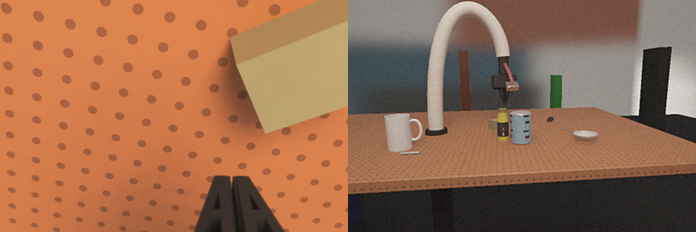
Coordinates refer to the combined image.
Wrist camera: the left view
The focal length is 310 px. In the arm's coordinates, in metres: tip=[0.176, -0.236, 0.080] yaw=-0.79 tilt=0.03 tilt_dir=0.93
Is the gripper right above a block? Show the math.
Block: pixel (307, 61)
Going straight down, the gripper lands at: (217, 63)
Error right in the image ≈ 0.040 m
Error up in the image ≈ 0.019 m
Image right, in the arm's axes = (cos(yaw), sin(yaw)) = (cos(-0.79), sin(-0.79)) = (0.704, -0.710)
Image up, in the arm's axes = (-sin(yaw), cos(yaw)) = (0.710, 0.704)
Move = error right × image right + error up × image up = 0.040 × (0.704, -0.710) + 0.019 × (0.710, 0.704) = (0.042, -0.015) m
Goal = tip + move = (0.176, -0.236) + (0.042, -0.015) = (0.218, -0.251) m
Distance to move = √(0.042² + (-0.015)²) = 0.045 m
Lined up (within 0.02 m)? 0.045 ≥ 0.02, so no
